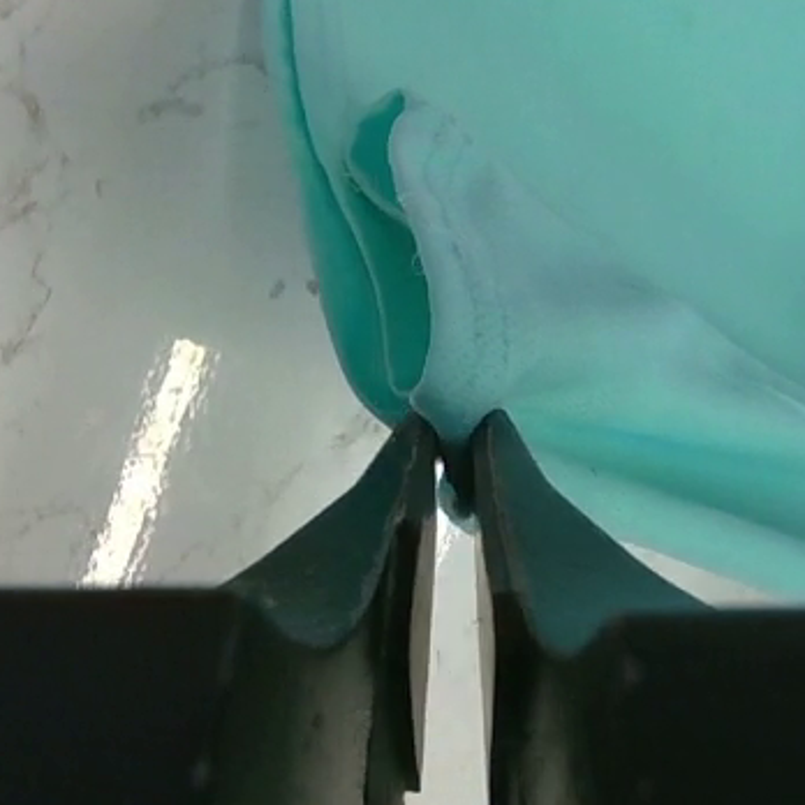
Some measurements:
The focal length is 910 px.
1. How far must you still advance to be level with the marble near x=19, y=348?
Roughly 5.7 cm.
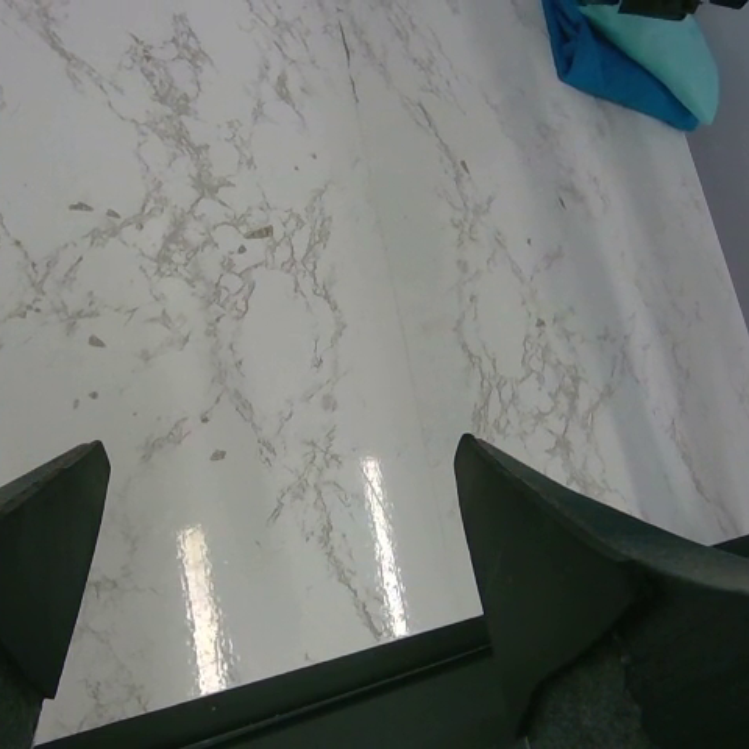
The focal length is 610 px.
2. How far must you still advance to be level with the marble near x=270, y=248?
Roughly 27.9 cm.
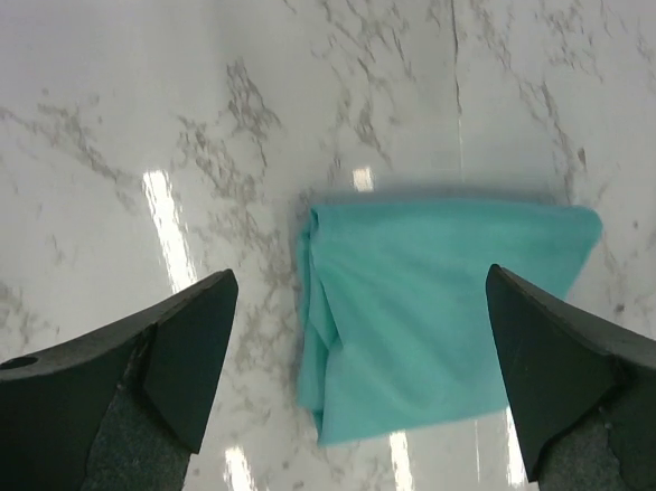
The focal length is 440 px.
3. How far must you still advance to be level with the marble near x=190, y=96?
Roughly 15.6 cm.
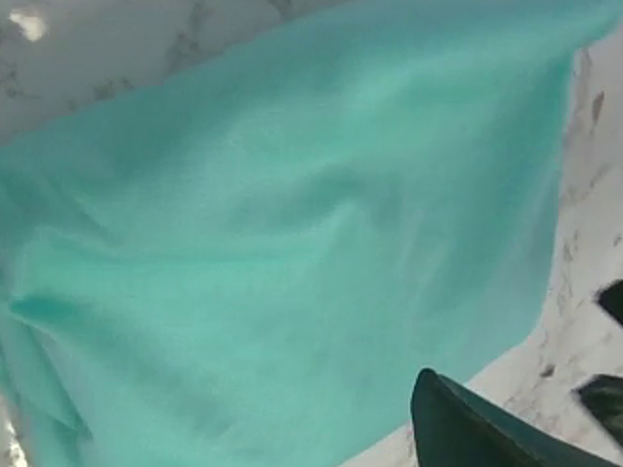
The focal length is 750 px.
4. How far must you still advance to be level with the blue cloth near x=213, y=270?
Roughly 6.1 cm.
